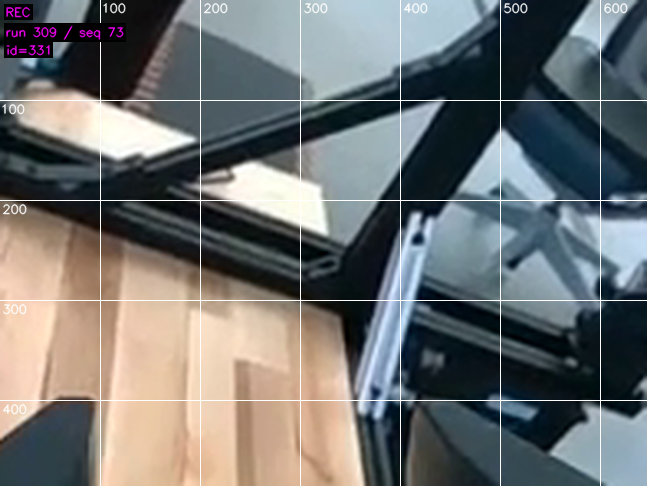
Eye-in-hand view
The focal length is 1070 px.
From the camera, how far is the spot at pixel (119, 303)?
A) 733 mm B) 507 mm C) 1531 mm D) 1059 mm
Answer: A
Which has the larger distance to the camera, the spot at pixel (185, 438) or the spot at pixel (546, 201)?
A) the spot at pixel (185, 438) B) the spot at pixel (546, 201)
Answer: B
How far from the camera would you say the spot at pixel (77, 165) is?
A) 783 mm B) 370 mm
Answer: A
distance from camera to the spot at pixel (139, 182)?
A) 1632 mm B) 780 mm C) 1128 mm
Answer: B
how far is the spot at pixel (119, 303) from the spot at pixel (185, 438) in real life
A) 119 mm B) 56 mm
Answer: A
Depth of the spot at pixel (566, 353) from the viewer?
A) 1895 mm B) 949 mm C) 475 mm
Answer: B
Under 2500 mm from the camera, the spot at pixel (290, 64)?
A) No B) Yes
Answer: A
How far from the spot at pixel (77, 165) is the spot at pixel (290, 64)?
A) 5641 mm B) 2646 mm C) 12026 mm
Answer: B
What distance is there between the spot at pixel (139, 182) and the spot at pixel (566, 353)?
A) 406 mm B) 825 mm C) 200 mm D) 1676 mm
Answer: A
